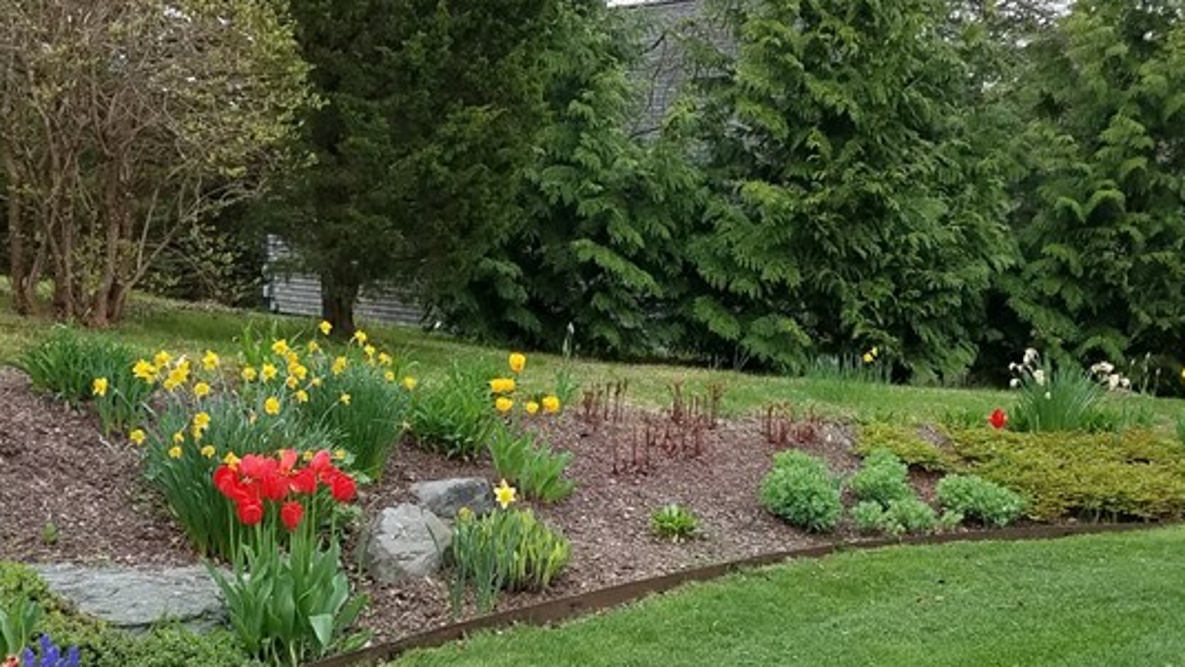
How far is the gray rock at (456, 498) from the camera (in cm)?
590.0
